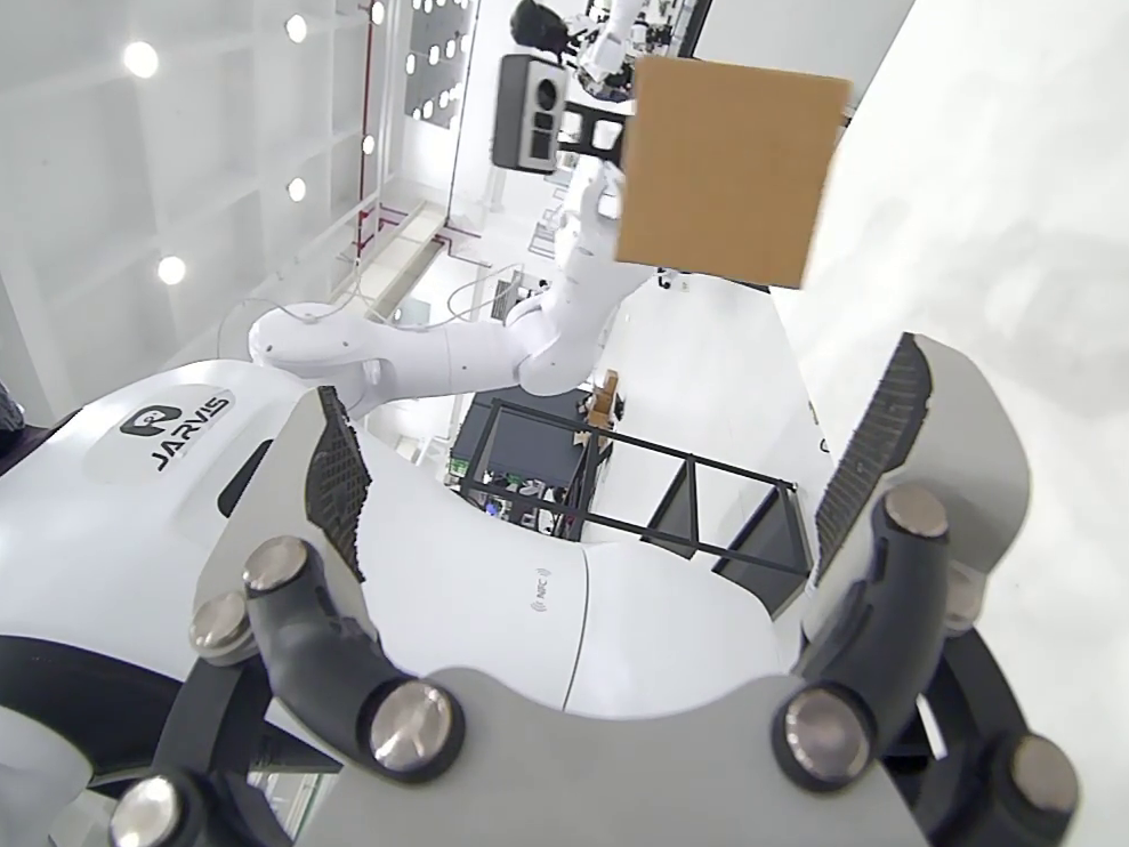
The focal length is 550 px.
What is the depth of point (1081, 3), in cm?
37.6
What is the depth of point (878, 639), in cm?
6.4
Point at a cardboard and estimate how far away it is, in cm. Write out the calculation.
Location: (726, 152)
Opposite edges: (714, 274), (744, 67)
Apparent size = sqrt((744 - 714)^2 + (274 - 67)^2) = 209 px
True size: about 8.1 cm
Distance = focal length * true size / apparent size = 550 * 8.1 / 209 = 21.3 cm
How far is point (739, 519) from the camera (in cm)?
231.2
